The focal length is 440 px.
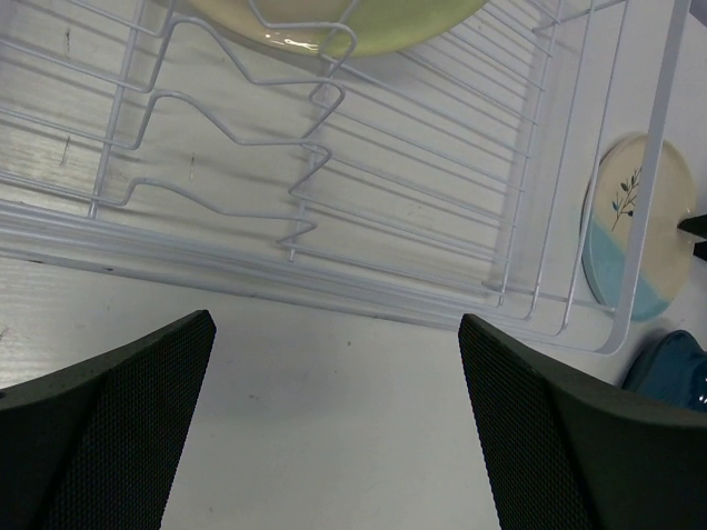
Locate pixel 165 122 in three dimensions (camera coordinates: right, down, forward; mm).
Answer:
(-110, -83, 252)

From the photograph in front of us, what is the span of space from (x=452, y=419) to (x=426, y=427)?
2.9 cm

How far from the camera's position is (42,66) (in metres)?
0.222

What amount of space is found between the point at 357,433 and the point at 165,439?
239mm

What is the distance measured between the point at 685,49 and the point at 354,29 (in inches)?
18.60

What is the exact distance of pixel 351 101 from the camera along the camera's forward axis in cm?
30.6

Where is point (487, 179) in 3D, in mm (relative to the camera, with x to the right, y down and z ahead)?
(115, -73, 373)

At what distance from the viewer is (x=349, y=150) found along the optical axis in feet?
1.013

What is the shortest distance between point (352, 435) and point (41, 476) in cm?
28.1

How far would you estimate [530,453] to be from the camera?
0.298 ft

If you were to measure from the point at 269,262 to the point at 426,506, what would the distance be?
0.253 metres

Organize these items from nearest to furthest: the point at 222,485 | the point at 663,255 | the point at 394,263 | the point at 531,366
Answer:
1. the point at 531,366
2. the point at 222,485
3. the point at 394,263
4. the point at 663,255

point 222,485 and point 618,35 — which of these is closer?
point 222,485

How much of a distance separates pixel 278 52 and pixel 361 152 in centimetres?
8.5

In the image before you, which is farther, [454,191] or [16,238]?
[454,191]

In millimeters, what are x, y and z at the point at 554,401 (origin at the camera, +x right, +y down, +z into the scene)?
(37, 25, 81)

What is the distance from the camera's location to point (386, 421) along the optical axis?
13.47 inches

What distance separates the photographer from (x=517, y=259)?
1.304ft

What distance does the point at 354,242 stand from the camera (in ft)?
1.036

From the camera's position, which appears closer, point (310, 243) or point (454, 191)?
point (310, 243)

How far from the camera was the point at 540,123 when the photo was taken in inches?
15.70

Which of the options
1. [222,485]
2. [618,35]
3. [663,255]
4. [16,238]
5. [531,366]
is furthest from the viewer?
[663,255]

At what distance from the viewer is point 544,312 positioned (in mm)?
421
